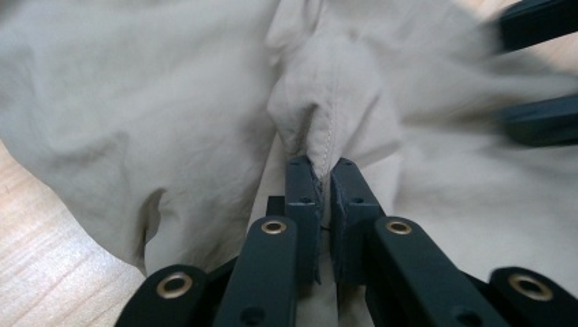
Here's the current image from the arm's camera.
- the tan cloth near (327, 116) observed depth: 11.6 centimeters
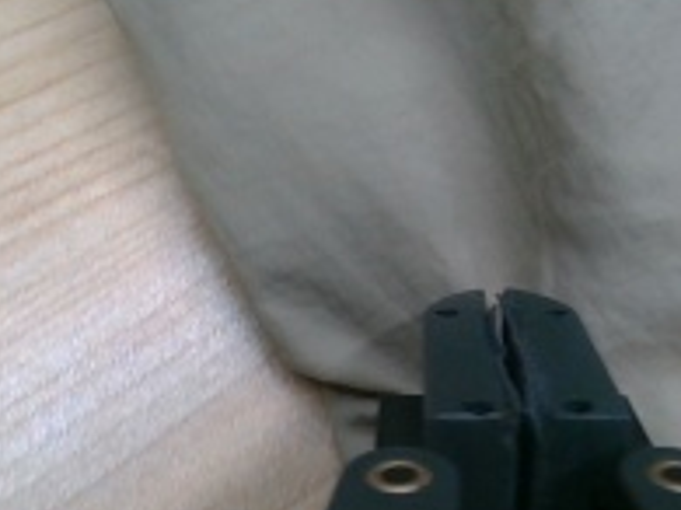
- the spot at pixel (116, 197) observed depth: 13.1 centimeters
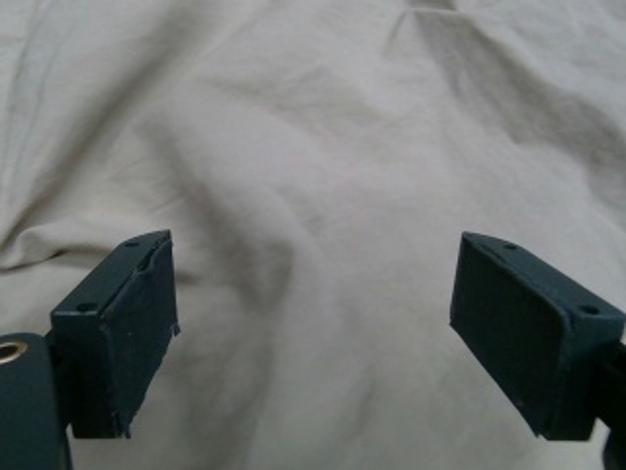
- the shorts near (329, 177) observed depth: 15.4 centimeters
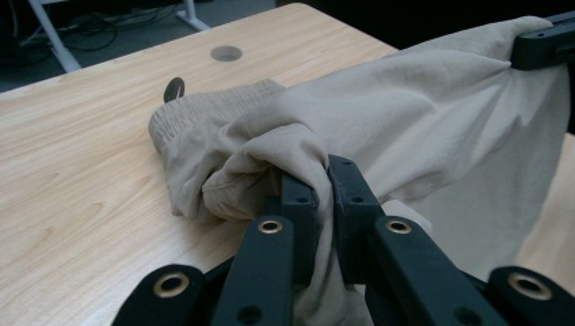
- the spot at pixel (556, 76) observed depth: 18.6 centimeters
